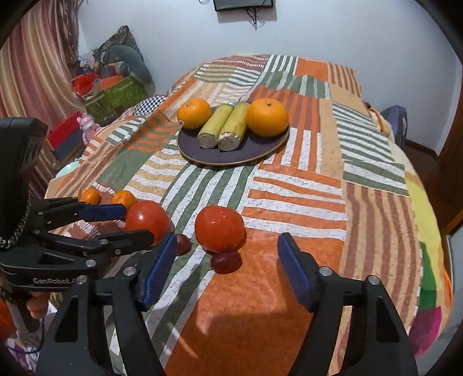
To get the red tomato @ (219, 227) sliding away from the pink toy, which side of it do I hit, right or left, camera view? left
The pink toy would fall on which page of a book spread, right or left, if the image is printed as-is? left
In the OpenGL convention, where the camera looks down the negative z axis, which object has a z value nearer to zero, the pink toy or the red tomato @ (219, 227)? the red tomato
In a depth map from this camera where larger values mean farther, would the red tomato @ (219, 227) have a smaller value than the pink toy? yes
